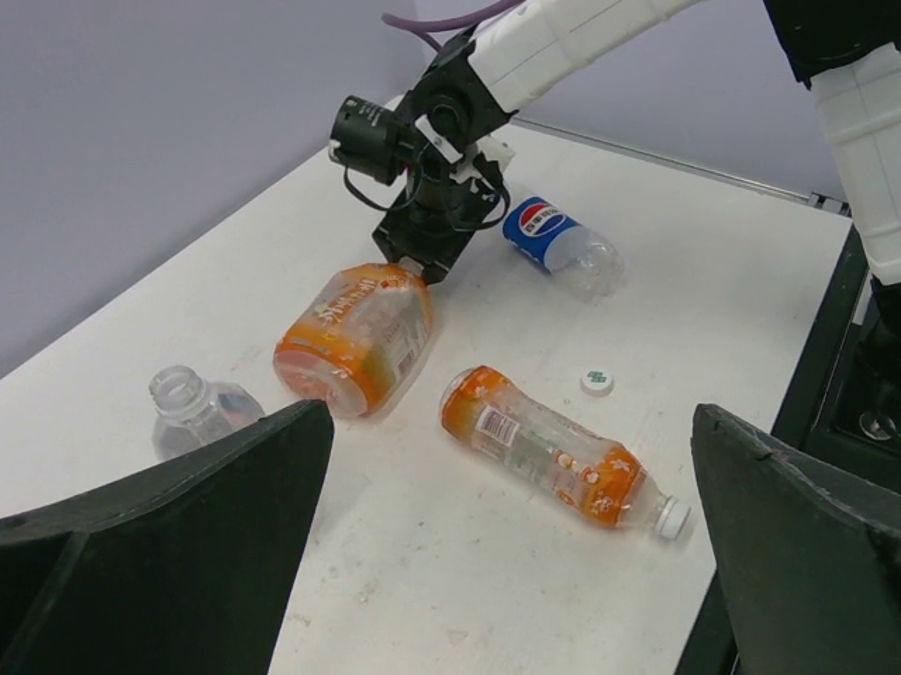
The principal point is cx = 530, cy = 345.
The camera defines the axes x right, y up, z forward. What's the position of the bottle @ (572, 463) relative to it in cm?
(3.3, -9.1, 47.1)
